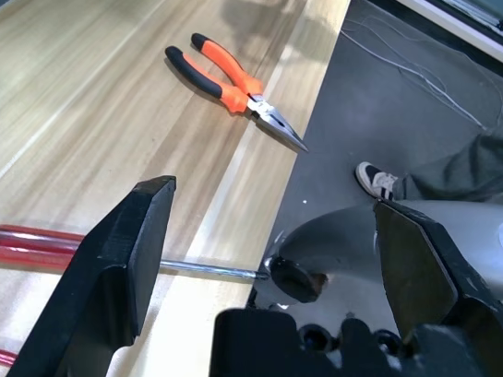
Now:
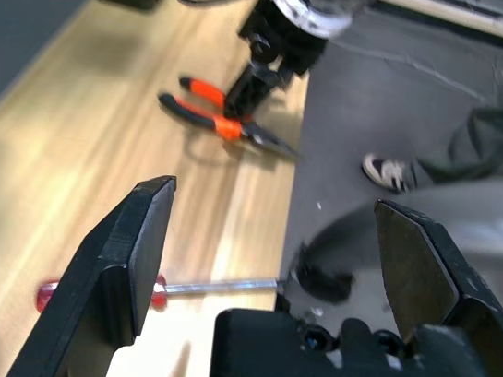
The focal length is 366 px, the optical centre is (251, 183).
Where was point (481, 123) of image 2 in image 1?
[484, 152]
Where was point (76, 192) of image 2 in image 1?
[54, 133]
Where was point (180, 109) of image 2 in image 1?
[187, 67]
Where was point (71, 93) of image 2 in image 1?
[70, 25]
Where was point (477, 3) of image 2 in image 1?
[500, 32]
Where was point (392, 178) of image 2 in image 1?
[382, 188]
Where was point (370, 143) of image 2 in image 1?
[366, 150]
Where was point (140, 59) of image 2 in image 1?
[154, 5]
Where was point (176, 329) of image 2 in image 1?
hidden
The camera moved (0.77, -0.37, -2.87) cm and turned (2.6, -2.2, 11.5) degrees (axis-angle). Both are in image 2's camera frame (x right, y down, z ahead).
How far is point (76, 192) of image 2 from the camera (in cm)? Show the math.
Same point in image 1: (54, 133)
Lens distortion: small
With the camera's turn undone = (54, 133) rotated by (-2.6, 2.2, -11.5) degrees = (68, 188)
Disparity in x = 68 − 76 = -8 px, too small to triangulate
Estimated depth ≈ 32.3 cm
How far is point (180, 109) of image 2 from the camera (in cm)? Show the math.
Same point in image 1: (187, 67)
Lens distortion: small
With the camera's turn undone = (187, 67) rotated by (-2.6, 2.2, -11.5) degrees = (182, 99)
Disparity in y = 99 − 109 = -10 px
Pixels from centre = 99 − 183 = -84 px
Depth = (focal length × move down − pixels from centre × move ahead) / disparity = (366 × (-0.37) − (-84) × (-2.87)) / (-10) = (-135.42 − 241.08) / (-10) = -376.5 / (-10) = 37.6 cm
